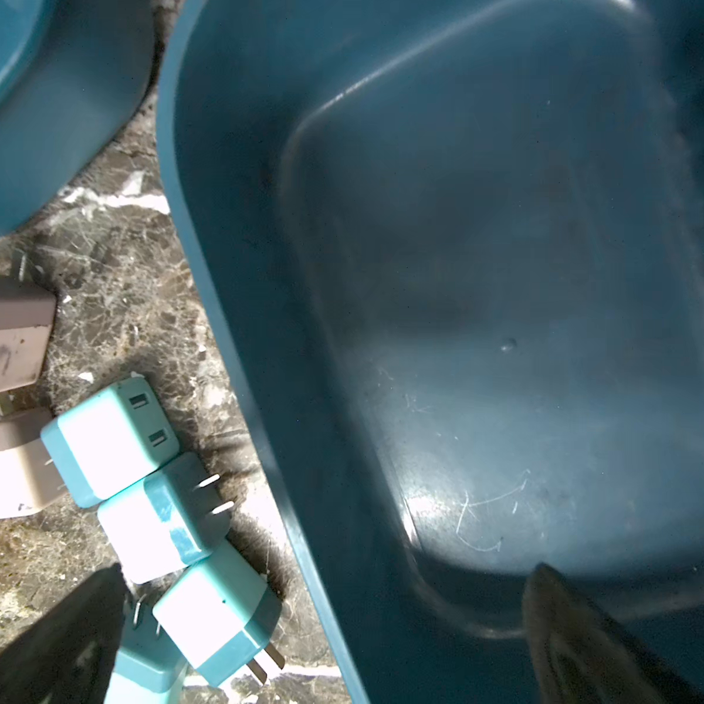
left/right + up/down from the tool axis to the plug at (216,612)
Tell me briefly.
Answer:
The offset is 4.6 cm left and 8.2 cm down.
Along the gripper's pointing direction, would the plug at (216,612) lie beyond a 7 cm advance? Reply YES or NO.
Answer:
NO
